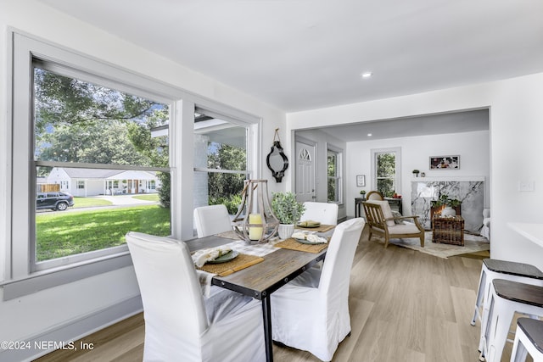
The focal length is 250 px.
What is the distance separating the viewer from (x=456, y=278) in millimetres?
3096

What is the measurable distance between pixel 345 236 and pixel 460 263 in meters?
3.27

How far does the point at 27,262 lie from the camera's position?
170 cm

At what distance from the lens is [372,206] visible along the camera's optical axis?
4.69 m

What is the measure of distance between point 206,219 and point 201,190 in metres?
0.66

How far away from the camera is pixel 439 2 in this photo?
1698 mm

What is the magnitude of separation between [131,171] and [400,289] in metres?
3.05

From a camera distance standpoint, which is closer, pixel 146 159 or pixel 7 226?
pixel 7 226

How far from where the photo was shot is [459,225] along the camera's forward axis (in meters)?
4.62

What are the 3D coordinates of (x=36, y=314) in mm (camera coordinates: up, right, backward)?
(-904, -1598, -1721)

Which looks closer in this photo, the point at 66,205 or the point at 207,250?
the point at 207,250

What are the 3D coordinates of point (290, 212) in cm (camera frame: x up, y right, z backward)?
(-25, 15, -199)

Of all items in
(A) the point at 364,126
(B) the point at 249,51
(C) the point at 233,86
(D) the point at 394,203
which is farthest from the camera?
(D) the point at 394,203

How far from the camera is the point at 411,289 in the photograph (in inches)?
110

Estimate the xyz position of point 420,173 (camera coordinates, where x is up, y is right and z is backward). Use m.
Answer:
(0.20, 3.81, -6.48)

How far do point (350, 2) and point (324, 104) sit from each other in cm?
230

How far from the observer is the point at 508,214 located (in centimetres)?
294

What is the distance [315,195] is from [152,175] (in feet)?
12.3

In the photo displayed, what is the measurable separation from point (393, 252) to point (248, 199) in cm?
332

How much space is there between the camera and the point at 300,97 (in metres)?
3.67

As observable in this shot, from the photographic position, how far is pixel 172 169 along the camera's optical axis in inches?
105

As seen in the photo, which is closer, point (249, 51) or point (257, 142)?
point (249, 51)

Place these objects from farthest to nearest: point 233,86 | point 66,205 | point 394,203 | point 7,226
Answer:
point 394,203 > point 233,86 > point 66,205 > point 7,226
